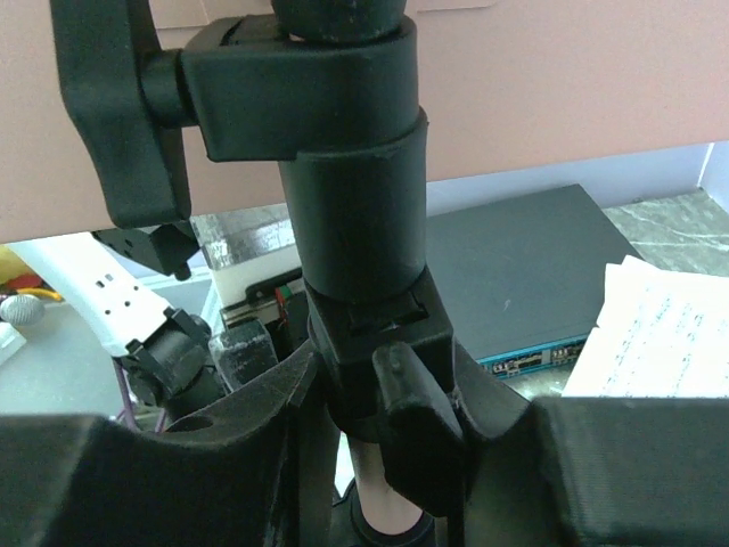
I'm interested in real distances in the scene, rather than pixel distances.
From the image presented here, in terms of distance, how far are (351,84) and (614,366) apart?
0.52 meters

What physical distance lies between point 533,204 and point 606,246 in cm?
13.9

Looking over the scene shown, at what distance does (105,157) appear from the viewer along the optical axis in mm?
85

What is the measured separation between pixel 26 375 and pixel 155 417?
0.932 feet

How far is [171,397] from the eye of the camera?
1.751 ft

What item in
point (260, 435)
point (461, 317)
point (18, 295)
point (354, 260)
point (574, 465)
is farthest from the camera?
point (18, 295)

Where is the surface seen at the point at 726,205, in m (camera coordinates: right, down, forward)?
(0.545, -0.102, 0.695)

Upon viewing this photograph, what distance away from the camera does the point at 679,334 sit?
508mm

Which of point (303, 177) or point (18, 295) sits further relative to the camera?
point (18, 295)

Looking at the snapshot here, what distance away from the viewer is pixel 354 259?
3.65 inches

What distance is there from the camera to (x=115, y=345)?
19.58 inches

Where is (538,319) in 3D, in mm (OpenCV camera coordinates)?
(201, 53, 556)

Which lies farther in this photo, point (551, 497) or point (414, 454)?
point (414, 454)

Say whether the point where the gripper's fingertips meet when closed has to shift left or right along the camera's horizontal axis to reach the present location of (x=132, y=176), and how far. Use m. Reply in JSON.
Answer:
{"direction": "left", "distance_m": 0.047}

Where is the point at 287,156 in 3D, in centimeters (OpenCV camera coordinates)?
(-1.3, -1.9, 8.3)

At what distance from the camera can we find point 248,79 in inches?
3.03

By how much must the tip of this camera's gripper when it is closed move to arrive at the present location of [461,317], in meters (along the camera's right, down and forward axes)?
(0.110, 0.035, 0.438)

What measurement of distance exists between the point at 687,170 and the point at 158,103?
86.9 centimetres

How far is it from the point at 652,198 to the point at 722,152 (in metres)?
0.12

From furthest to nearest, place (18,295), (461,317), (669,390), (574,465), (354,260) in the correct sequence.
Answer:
(18,295), (461,317), (669,390), (354,260), (574,465)

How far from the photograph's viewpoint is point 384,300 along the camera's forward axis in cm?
9.8

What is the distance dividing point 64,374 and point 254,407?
0.76 metres

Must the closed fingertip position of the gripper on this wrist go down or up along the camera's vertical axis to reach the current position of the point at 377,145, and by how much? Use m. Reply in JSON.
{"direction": "up", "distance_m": 0.039}

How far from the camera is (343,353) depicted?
0.309 feet

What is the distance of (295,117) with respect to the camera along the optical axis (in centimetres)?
7.9

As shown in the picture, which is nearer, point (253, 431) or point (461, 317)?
point (253, 431)

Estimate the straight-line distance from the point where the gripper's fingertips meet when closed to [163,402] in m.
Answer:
0.46
